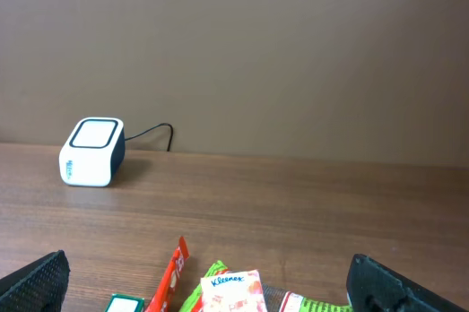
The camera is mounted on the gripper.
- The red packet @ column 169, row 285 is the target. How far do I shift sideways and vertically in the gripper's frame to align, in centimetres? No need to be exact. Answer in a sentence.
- The sideways and vertical offset from the gripper's axis to the red packet @ column 169, row 285 is 4 centimetres to the left and 16 centimetres down.
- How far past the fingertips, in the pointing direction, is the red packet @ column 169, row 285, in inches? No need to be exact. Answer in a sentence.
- Moving straight along its axis, the tool tip reaches the level of the red packet @ column 169, row 285 after 5 inches.
